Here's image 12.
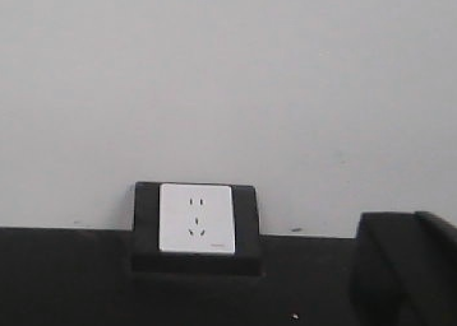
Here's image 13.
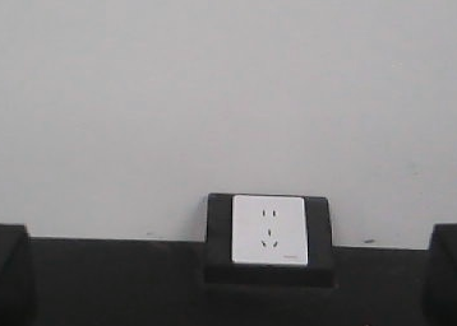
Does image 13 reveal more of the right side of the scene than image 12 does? No.
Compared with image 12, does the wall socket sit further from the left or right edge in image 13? Left.
